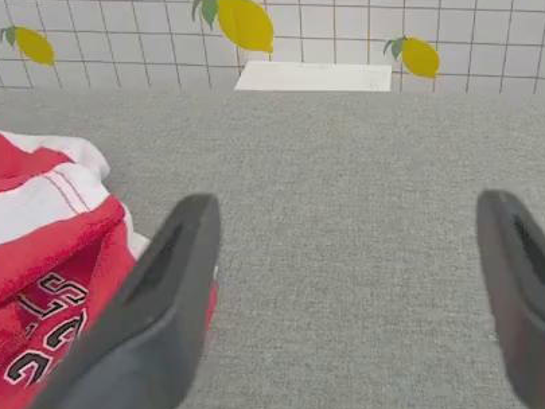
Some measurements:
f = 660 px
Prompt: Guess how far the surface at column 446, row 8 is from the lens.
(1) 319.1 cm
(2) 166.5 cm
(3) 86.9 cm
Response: 3

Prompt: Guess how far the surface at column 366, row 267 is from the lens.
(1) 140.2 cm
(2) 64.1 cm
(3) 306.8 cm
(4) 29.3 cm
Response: 4

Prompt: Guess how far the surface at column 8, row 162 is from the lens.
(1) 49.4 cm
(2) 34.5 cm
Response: 2

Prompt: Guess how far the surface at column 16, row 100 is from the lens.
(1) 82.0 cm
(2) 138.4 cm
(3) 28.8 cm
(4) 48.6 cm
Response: 4

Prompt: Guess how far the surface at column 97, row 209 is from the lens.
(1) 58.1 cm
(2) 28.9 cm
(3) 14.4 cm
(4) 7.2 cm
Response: 2

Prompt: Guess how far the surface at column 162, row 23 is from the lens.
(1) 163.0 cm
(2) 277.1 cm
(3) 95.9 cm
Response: 3

